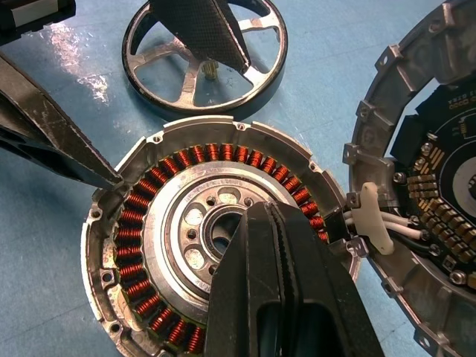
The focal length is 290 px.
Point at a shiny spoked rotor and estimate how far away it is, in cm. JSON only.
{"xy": [158, 233], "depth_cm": 10.2}
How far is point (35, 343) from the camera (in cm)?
10.6
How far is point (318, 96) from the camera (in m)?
0.20
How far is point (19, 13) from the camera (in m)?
0.11
